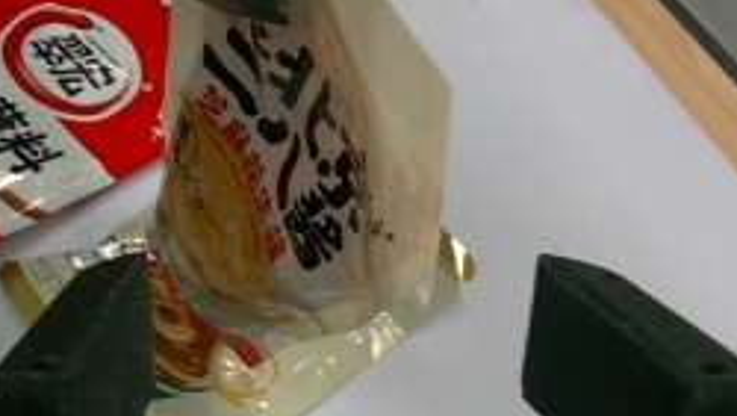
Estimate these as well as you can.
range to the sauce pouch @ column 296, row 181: 13.7 cm.
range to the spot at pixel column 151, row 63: 33.7 cm.
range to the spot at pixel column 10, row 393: 6.0 cm.
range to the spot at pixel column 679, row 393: 7.3 cm.
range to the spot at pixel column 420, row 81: 9.5 cm.
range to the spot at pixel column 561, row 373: 9.4 cm.
